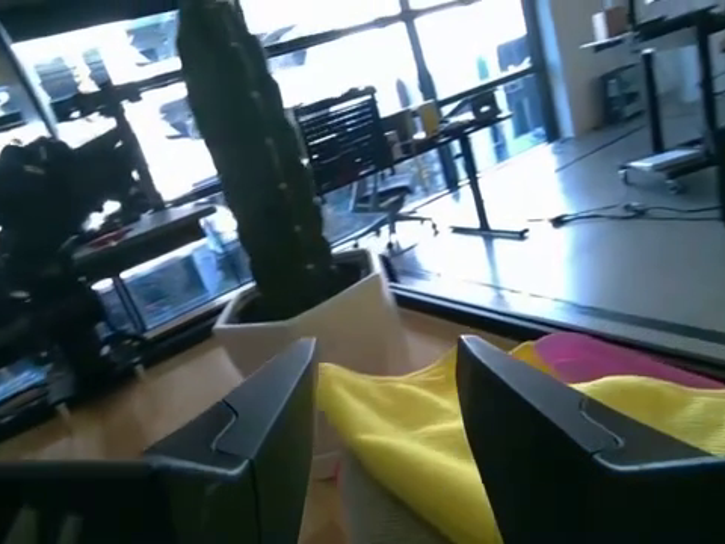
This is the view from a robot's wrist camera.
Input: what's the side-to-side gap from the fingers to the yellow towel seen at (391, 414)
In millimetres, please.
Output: 13mm right.
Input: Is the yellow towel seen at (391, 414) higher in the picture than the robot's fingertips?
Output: No.
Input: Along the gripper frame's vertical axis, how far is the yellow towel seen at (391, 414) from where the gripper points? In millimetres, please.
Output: 93mm down.
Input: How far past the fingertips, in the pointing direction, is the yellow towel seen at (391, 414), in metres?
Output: 0.11m.
